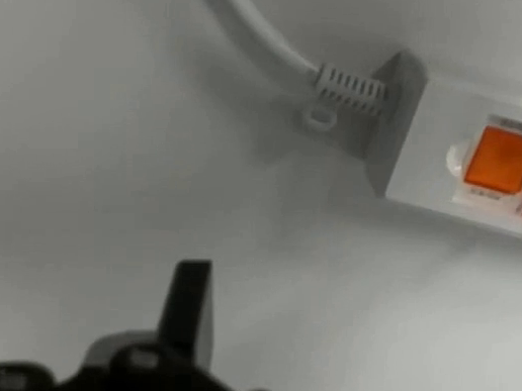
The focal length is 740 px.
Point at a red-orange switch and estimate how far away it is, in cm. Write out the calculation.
Position in the image: (499, 166)
Opposite edges: (490, 189), (510, 131)
Apparent span = sqrt((510 - 490)**2 + (189 - 131)**2) = 61 px
Real span ~ 2.1 cm
Distance = focal length * real span / apparent span = 740 * 2.1 / 61 = 25.5 cm
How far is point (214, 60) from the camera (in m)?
0.277
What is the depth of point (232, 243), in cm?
30.8
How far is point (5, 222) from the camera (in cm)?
30.2
